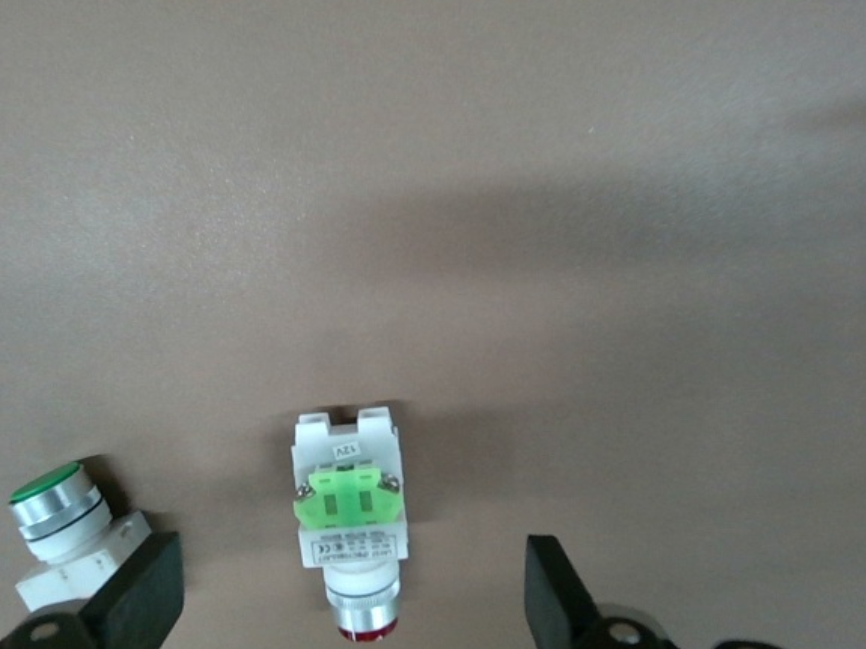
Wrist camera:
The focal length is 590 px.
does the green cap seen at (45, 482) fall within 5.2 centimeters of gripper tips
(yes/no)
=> No
